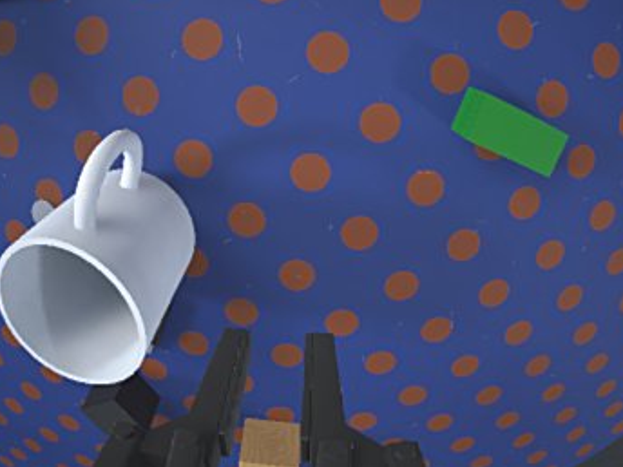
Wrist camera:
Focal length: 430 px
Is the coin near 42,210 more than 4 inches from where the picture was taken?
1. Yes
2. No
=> 1
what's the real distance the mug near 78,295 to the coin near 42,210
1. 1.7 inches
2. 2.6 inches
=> 2
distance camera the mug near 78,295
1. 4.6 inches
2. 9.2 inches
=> 2
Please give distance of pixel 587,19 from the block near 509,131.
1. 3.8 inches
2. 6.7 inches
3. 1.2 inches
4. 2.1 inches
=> 1
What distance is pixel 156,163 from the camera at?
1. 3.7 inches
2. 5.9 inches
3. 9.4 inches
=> 3
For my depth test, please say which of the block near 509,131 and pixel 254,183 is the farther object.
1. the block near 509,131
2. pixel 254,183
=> 2
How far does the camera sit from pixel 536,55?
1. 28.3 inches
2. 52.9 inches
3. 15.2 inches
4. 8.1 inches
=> 4
